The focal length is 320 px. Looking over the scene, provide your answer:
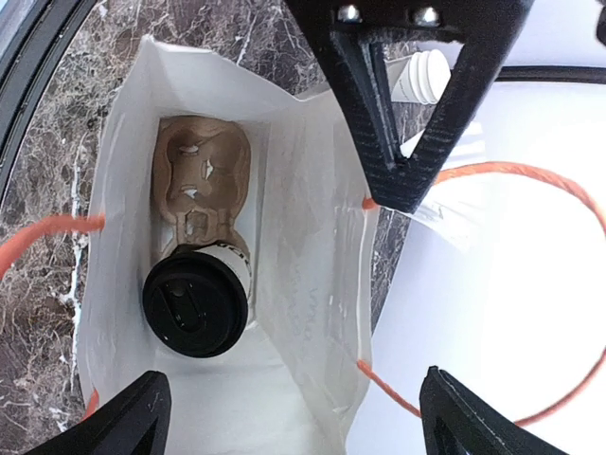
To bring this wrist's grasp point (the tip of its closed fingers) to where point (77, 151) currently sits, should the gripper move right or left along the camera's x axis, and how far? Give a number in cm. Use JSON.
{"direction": "left", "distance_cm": 21.7}

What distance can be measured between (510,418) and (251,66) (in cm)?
74.5

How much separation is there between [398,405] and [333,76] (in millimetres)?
723

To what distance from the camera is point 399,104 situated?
1.959 ft

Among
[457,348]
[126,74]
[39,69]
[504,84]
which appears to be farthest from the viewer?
[504,84]

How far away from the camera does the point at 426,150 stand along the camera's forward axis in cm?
8.4

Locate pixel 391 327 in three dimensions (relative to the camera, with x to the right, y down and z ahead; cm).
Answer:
(22.2, 22.6, 69.5)

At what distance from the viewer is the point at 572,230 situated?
1.553 feet

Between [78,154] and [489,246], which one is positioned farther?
[489,246]

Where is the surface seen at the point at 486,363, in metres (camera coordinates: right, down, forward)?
(0.380, 0.267, 0.527)

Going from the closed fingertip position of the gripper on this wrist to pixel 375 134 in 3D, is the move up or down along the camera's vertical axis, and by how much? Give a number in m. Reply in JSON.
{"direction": "up", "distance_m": 0.080}

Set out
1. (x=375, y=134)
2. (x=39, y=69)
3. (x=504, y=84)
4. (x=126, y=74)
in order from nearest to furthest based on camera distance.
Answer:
1. (x=375, y=134)
2. (x=39, y=69)
3. (x=126, y=74)
4. (x=504, y=84)

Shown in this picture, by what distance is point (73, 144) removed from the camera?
26.4 centimetres

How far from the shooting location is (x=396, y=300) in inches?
27.95

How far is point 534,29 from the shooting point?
477 millimetres

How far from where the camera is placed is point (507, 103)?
0.633 meters

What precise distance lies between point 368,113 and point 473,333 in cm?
63.6

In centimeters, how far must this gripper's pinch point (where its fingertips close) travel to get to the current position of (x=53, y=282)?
30.5

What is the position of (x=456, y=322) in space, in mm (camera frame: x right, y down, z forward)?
(337, 196, 596)

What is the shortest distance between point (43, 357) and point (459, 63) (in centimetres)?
41.6

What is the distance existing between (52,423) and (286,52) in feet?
1.903

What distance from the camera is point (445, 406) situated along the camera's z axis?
0.247 ft

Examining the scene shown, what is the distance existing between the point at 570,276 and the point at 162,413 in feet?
2.226

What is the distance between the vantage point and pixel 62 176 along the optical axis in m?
0.263

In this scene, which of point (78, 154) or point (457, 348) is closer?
point (78, 154)

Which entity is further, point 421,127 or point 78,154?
point 421,127

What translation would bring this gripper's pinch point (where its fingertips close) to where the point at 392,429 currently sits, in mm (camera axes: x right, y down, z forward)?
(219, 398, 513)
